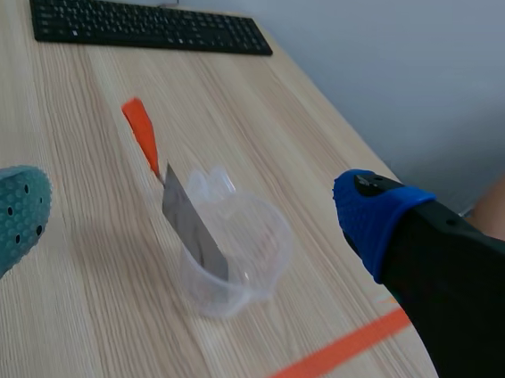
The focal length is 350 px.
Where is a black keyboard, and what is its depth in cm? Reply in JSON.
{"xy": [63, 19], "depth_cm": 52.2}
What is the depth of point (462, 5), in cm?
66.1
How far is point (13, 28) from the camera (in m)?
0.497
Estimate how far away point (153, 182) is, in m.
0.395
